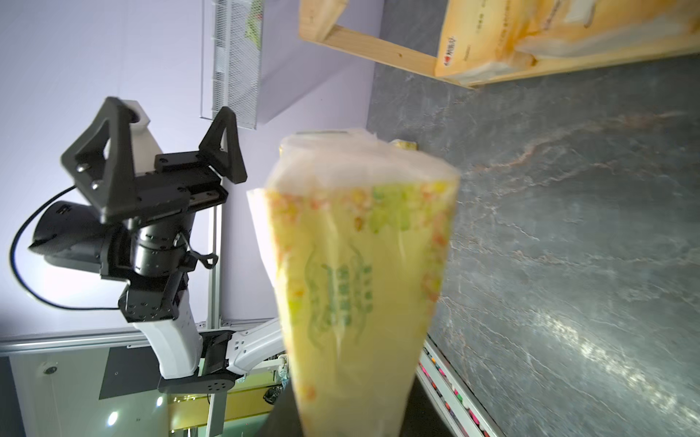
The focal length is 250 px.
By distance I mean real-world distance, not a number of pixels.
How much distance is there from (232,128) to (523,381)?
38.1 centimetres

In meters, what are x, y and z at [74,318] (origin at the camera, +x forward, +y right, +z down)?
(0.612, -0.690, 0.245)

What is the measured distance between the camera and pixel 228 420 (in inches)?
42.54

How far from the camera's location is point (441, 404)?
344 millimetres

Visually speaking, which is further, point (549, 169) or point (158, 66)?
point (158, 66)

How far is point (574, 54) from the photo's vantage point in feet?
0.55

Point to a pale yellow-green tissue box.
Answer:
[360,264]

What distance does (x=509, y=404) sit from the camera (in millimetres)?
249

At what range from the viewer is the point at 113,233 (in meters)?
0.27

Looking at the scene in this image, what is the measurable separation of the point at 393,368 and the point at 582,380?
0.789 ft

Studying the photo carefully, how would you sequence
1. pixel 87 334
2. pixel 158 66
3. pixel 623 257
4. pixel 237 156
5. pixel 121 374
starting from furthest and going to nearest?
pixel 121 374
pixel 87 334
pixel 158 66
pixel 237 156
pixel 623 257

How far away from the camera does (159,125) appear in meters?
0.59

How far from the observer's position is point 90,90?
54.6 cm

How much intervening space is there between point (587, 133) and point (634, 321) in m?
0.13

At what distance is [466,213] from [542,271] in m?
0.10

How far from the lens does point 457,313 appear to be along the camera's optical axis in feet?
1.05

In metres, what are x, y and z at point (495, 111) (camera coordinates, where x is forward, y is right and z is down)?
(0.279, 0.165, -0.108)

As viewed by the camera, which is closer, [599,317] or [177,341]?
[599,317]
